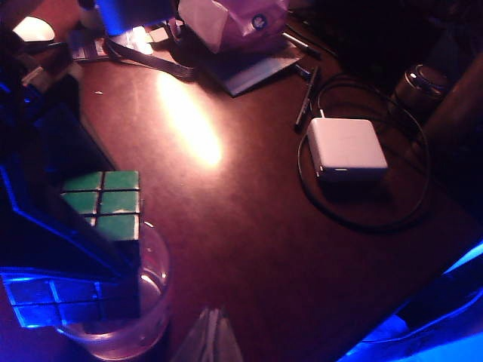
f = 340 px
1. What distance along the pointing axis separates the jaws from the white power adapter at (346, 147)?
11.9 inches
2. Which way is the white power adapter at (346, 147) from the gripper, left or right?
right
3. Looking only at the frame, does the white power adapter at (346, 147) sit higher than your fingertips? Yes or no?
yes
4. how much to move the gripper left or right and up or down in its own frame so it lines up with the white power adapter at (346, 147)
right: 4.7 inches / down: 3.8 inches
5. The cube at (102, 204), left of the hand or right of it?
left
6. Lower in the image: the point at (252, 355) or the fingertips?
the point at (252, 355)
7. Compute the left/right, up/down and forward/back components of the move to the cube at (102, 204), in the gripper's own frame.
left: 2.7 inches / down: 0.9 inches / forward: 3.3 inches
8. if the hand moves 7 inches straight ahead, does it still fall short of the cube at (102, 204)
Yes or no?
no
